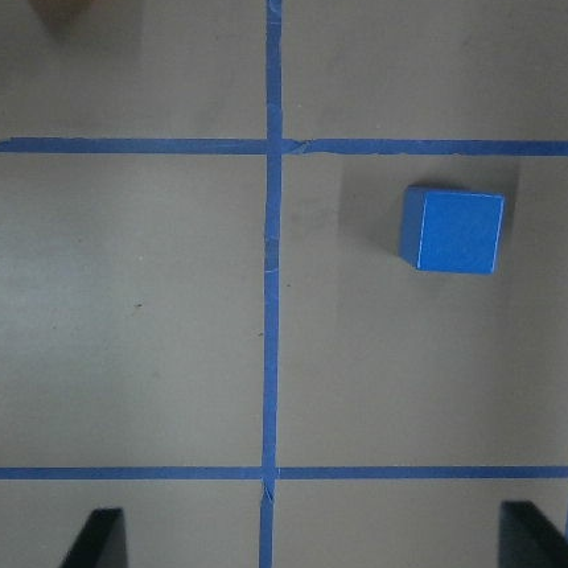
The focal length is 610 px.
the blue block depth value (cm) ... 37.6
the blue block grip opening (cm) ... 6.2
